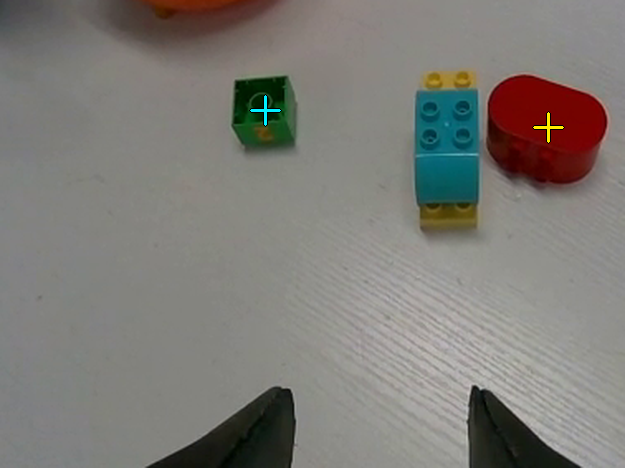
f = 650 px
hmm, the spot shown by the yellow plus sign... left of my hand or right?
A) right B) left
A
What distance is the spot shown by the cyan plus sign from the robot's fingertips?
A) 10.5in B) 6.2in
A
